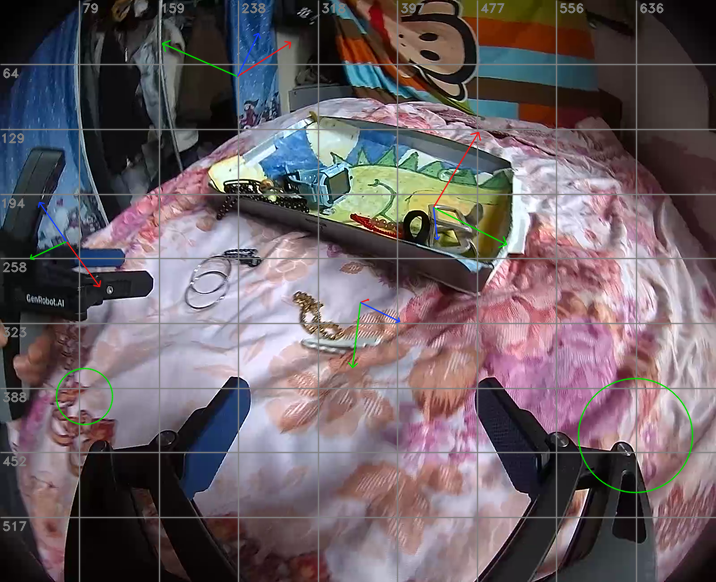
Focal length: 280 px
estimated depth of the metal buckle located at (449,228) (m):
0.22
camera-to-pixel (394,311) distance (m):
0.22
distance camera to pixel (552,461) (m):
0.05
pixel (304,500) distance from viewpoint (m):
0.11
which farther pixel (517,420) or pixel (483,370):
pixel (483,370)
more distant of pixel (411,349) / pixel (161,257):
pixel (161,257)
